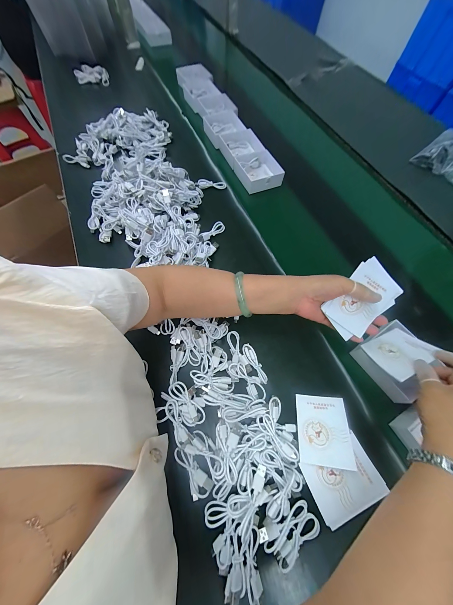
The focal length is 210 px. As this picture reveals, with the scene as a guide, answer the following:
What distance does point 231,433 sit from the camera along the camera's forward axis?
29.9 centimetres

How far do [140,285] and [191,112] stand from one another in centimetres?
74.9

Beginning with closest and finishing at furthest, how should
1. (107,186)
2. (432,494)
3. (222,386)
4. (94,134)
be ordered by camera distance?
1. (432,494)
2. (222,386)
3. (107,186)
4. (94,134)

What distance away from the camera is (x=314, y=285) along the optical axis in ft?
0.94

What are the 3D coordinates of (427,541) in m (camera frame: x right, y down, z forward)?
(0.176, 0.209, 0.183)

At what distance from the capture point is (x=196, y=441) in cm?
29.8

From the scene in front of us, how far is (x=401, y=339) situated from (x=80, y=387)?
45.3cm

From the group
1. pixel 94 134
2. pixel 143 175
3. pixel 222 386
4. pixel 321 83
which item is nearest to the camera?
pixel 222 386

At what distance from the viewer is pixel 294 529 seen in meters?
0.27

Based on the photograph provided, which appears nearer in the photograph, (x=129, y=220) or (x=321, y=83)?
(x=129, y=220)

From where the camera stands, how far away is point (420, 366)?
0.30 meters

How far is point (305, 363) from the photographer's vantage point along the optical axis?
362 millimetres

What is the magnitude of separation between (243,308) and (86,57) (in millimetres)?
1164

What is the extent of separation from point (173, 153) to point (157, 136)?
5.4 centimetres

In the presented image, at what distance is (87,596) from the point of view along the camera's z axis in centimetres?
12.8

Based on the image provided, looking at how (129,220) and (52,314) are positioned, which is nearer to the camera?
(52,314)

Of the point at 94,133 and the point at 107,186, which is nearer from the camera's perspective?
the point at 107,186

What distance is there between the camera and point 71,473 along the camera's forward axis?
15.6 cm

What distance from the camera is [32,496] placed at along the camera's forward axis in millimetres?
130

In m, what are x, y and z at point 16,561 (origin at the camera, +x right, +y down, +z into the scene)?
(-0.115, 0.142, 0.114)

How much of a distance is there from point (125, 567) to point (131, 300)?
21.8cm

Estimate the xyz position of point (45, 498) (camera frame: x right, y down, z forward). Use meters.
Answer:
(-0.118, 0.128, 0.136)

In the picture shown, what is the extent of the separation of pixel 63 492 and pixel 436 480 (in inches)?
13.32
